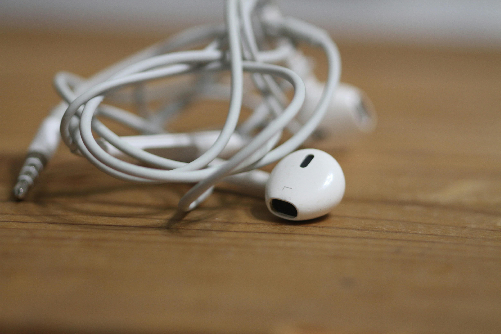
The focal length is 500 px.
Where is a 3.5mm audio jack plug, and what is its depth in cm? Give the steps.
Location: (28, 174)
Opposite edges: (16, 199), (39, 154)
Apparent span = √((39 − 16)² + (199 − 154)²) = 51 px
Physical span ≈ 1.1 cm
Distance = focal length × physical span / apparent span = 500 × 1.1 / 51 = 10.8 cm
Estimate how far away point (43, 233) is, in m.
0.100
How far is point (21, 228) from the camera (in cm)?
10.1
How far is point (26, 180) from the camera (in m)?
0.108
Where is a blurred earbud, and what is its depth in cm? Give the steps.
Location: (339, 111)
Opposite edges: (288, 57), (359, 136)
Apparent span = √((359 − 288)² + (136 − 57)²) = 106 px
Physical span ≈ 3.0 cm
Distance = focal length × physical span / apparent span = 500 × 3.0 / 106 = 14.2 cm
